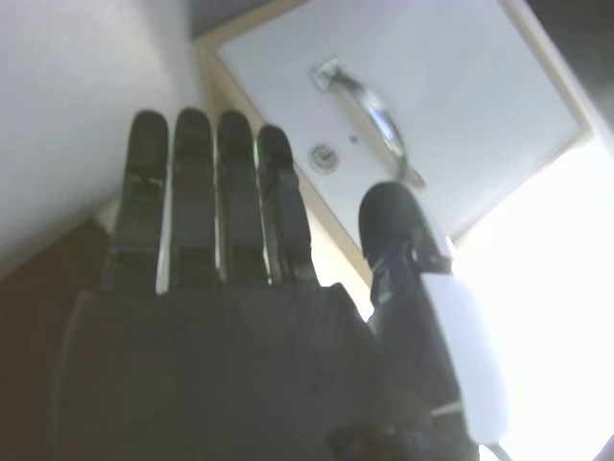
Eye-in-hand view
How far is the surface at (449,102) from where the picture was taken?
(A) 10.8 inches
(B) 71.5 inches
(C) 38.0 inches
(D) 20.2 inches

(A)

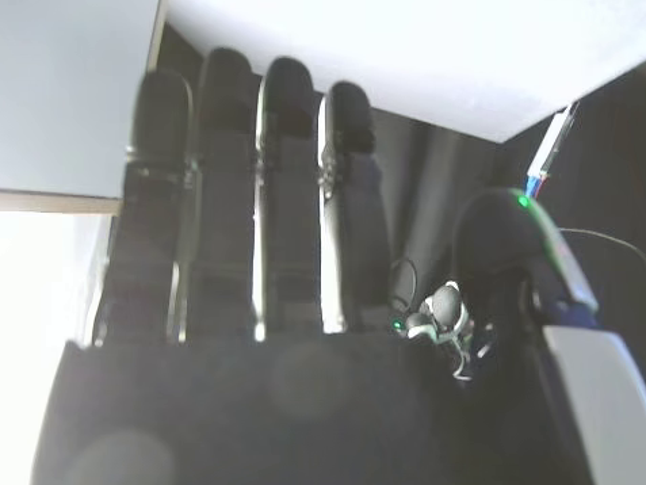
How far is the surface at (20,141) from where the picture was taken?
(A) 16.0 inches
(B) 24.5 inches
(C) 6.8 inches
(D) 10.5 inches

(D)

